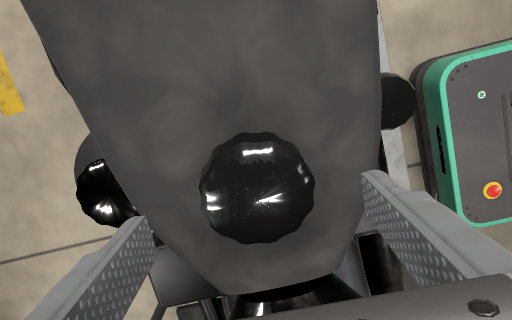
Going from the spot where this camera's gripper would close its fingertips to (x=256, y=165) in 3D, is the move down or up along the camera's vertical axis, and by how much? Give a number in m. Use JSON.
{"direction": "up", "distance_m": 0.025}

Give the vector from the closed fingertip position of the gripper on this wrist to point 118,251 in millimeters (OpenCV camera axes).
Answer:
(-57, 9, -36)

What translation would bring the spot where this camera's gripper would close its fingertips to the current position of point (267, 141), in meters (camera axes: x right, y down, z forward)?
(0.007, -0.039, 0.021)

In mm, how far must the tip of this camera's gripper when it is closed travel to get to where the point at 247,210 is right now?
32

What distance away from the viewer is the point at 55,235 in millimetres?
1293

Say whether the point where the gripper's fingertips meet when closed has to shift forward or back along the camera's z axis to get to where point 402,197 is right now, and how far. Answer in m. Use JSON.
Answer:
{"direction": "back", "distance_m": 0.047}

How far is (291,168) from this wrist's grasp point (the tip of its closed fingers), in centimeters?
3.9

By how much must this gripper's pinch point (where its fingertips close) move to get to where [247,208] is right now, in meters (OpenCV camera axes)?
(-0.005, 0.001, 0.031)

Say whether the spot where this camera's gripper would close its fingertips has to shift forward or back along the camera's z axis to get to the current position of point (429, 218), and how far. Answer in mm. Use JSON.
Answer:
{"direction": "back", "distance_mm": 67}

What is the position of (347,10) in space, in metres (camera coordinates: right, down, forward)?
(0.056, -0.092, 0.219)

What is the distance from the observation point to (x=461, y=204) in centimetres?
95.9

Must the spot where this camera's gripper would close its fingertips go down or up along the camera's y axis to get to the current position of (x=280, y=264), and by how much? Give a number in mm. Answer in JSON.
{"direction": "down", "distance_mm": 49}

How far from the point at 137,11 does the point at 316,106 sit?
4.90 inches

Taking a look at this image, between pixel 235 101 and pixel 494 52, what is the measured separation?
2.932ft

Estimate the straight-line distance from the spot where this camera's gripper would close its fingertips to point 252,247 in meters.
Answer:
0.089

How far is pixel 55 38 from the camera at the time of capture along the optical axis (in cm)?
22.3

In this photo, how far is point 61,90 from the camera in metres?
1.168

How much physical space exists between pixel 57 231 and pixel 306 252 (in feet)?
4.221

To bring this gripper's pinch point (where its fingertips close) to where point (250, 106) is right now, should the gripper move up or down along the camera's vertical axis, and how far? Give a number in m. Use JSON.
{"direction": "up", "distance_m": 0.064}

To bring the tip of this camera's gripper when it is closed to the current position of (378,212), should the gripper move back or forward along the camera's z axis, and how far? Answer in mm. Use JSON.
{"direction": "back", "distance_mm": 27}
